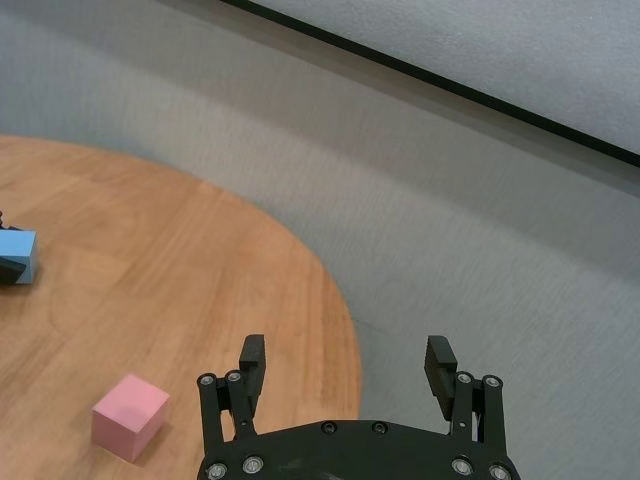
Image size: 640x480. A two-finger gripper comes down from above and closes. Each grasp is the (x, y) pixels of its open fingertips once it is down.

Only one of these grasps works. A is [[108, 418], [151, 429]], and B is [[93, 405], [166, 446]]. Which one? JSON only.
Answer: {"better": "B", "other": "too_narrow"}

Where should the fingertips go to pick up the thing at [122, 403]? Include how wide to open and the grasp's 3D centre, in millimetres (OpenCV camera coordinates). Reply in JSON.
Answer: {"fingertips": [[90, 413], [168, 434]], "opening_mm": 49, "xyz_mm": [-118, 113, 242]}

